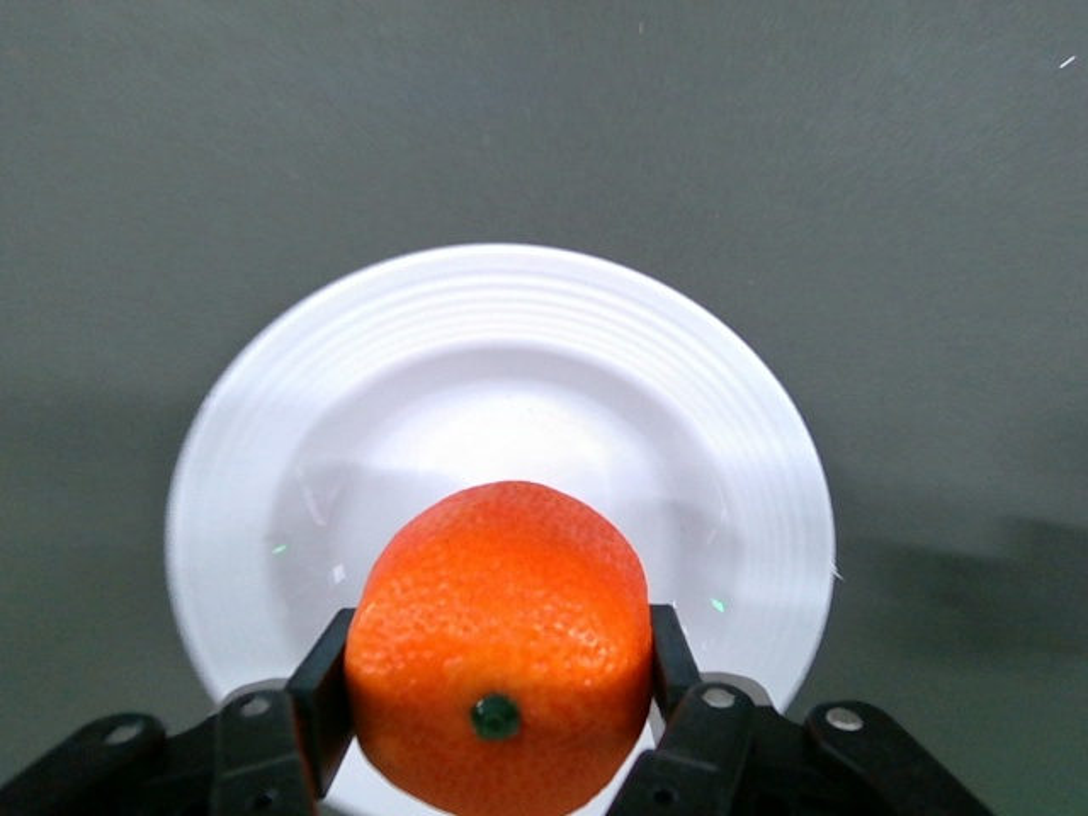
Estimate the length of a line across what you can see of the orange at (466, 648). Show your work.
Real size ≈ 6.1 cm
Endpoints: (344, 648), (653, 648)
Apparent size = 653 − 344 = 309 px
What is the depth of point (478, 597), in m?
0.12
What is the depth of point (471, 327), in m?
0.21
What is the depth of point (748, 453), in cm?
22.2
